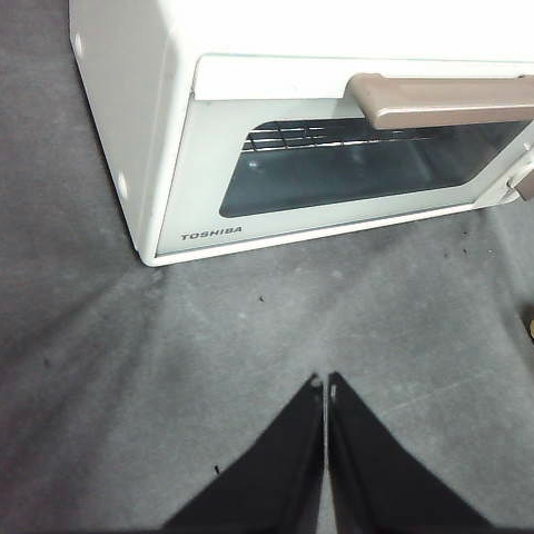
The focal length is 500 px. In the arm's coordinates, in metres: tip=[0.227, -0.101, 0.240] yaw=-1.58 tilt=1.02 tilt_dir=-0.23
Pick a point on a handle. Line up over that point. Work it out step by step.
Handle: at (393, 102)
Spot straight below the gripper: (203, 530)
Gap right in the picture ≈ 0.041 m
Gap up in the picture ≈ 0.154 m
Picture right, in the arm's axes = (cos(yaw), sin(yaw)) = (cos(-1.58), sin(-1.58)) = (-0.009, -1.000)
Picture up, in the arm's axes = (-sin(yaw), cos(yaw)) = (1.000, -0.009)
Move = gap right · picture right + gap up · picture up = 0.041 · (-0.009, -1.000) + 0.154 · (1.000, -0.009) = (0.154, -0.042) m
Goal = tip + move = (0.227, -0.101) + (0.154, -0.042) = (0.381, -0.143) m
Length of the move = √(0.154² + (-0.042)²) = 0.160 m
Lined up to begin with (within 0.02 m)? 0.160 ≥ 0.02, so no
